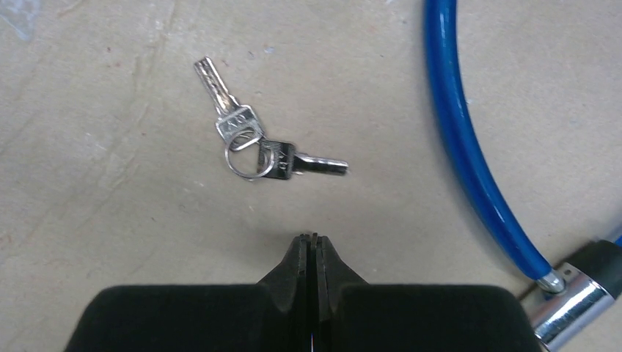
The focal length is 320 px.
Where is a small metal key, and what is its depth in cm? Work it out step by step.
Location: (292, 161)
Edges: (258, 157), (346, 171)
Apparent size = √((346 - 258)² + (171 - 157)²) = 89 px
True size ≈ 4.1 cm
Distance = focal length × true size / apparent size = 320 × 4.1 / 89 = 14.7 cm
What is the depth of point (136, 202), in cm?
14.7
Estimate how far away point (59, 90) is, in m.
0.133
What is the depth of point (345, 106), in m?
0.142
